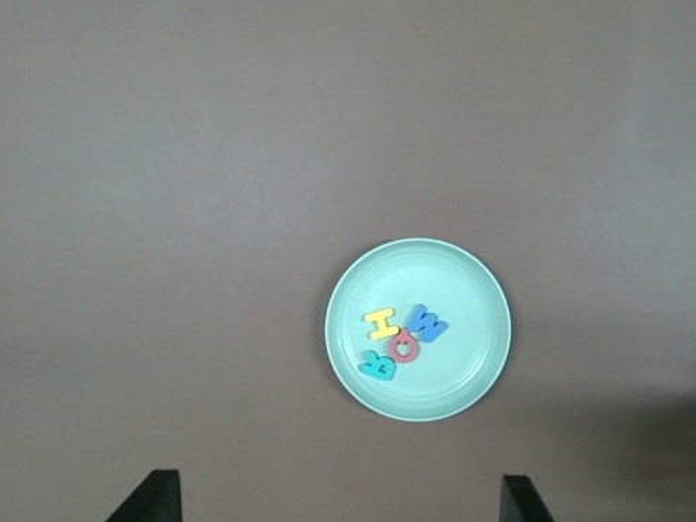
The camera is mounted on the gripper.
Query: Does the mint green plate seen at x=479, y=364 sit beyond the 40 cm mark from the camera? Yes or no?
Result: Yes.
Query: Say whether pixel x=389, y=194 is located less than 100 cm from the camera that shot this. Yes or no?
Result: Yes.
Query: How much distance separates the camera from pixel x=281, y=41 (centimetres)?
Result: Depth: 61.0 cm.
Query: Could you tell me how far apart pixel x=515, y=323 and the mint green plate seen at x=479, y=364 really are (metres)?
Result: About 0.061 m.
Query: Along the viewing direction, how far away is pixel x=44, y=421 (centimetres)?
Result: That's 64.8 cm.
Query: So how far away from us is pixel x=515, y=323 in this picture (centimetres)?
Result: Estimated at 59.3 cm.
